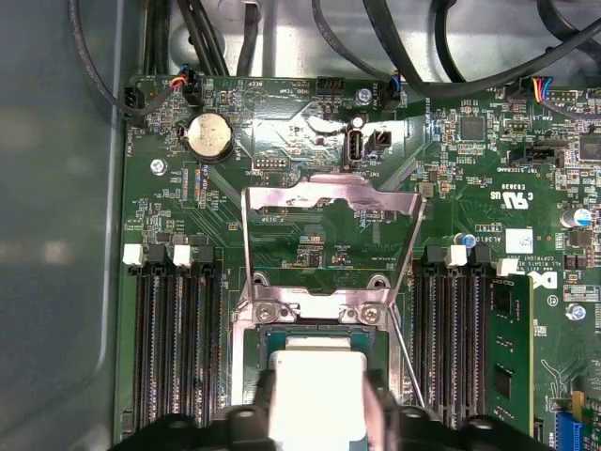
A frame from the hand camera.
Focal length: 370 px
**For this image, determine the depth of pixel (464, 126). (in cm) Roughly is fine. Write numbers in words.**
eighteen centimetres

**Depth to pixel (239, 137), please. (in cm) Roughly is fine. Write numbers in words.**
seventeen centimetres

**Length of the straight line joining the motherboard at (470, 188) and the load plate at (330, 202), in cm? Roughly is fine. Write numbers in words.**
seven centimetres

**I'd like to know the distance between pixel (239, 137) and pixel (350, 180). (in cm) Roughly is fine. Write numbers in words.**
six centimetres

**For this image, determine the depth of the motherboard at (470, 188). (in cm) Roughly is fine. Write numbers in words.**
seventeen centimetres

